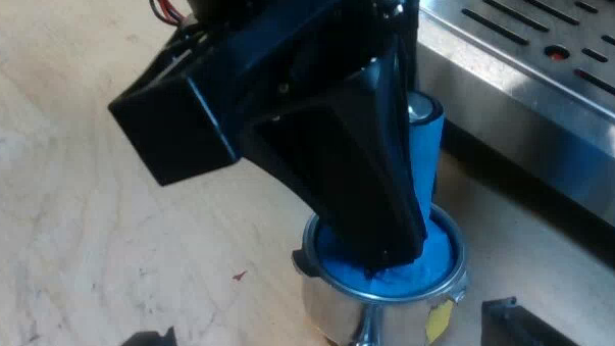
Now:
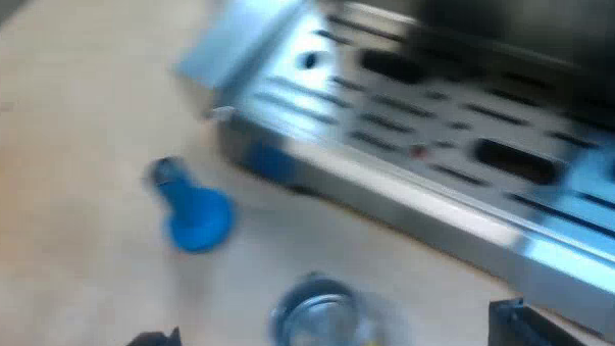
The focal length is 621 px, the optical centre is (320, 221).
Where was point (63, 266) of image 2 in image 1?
[12, 87]
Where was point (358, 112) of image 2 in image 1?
out of view
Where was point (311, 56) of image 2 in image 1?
out of view
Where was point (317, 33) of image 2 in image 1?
out of view
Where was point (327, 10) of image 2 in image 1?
out of view
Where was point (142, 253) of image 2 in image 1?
hidden
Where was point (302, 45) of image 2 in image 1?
out of view
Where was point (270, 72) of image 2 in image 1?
out of view
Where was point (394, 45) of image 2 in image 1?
out of view
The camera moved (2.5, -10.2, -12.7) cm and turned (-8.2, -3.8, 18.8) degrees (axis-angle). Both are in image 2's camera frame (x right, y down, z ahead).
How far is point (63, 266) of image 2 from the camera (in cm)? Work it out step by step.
In image 1: (12, 87)
Lens distortion: small
Corrected for the turn = (12, 87) rotated by (8.2, 3.8, -18.8) degrees = (12, 100)
Shift in y = 100 - 266 = -166 px
Pixels from centre = 100 - 221 = -121 px
Depth = (focal length * move down - pixels from centre * move ahead) / shift = (621 * (-10.2) - (-121) * (-12.7)) / (-166) = (-6334.2 - 1536.7) / (-166) = -7870.9 / (-166) = 47.4 cm
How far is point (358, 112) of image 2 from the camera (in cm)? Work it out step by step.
In image 1: out of view, so can't triangulate
Estimated depth ~ 40.9 cm
